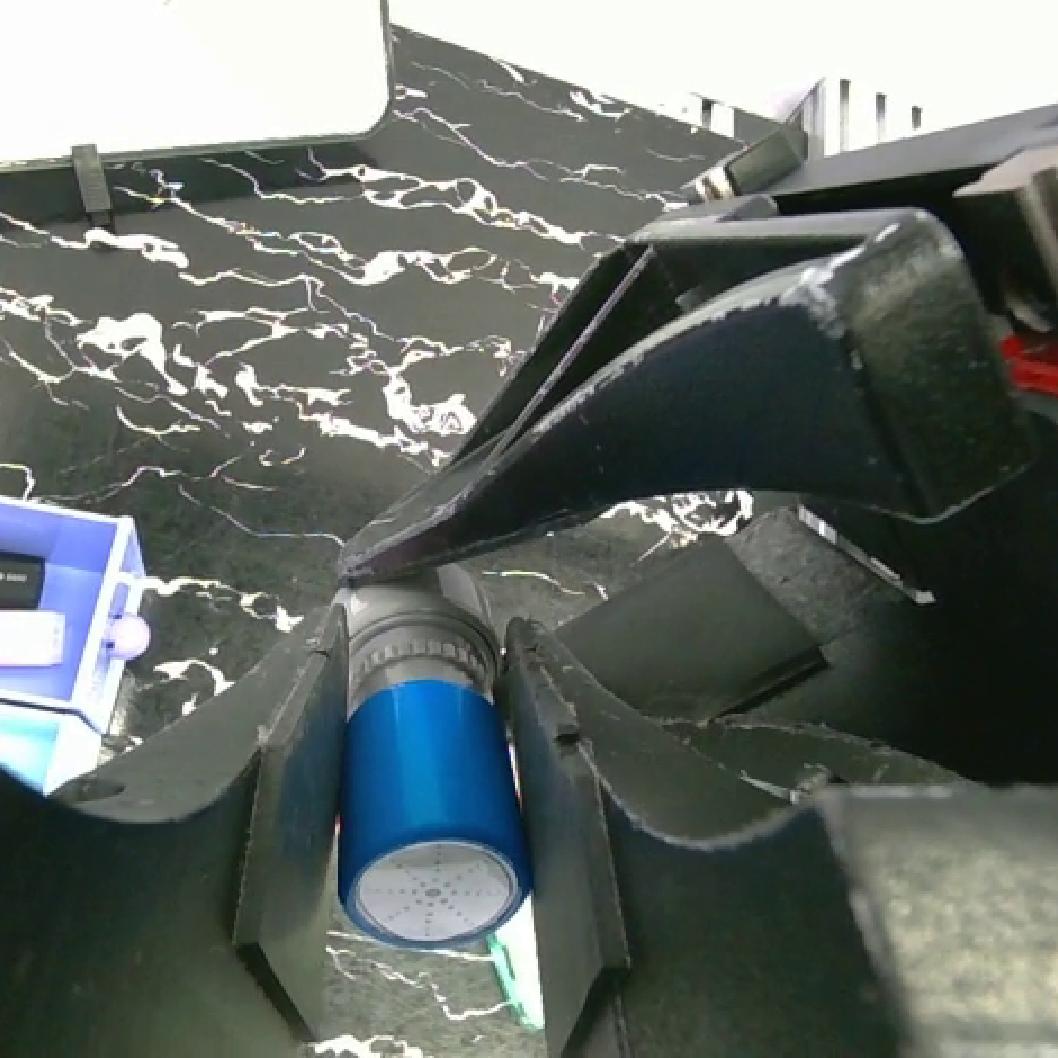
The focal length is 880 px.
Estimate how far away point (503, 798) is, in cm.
12.4
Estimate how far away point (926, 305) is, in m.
0.063
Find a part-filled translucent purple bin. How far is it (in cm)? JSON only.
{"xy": [95, 653], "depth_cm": 31.9}
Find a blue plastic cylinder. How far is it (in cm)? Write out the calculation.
Pixel: (433, 800)
Endpoints: (435, 683), (435, 946)
Size in the image = 946 - 683 = 263 px
Physical size ≈ 3.8 cm
Depth = focal length * physical size / size in the image = 880 * 3.8 / 263 = 12.7 cm
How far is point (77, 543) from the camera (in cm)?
36.3
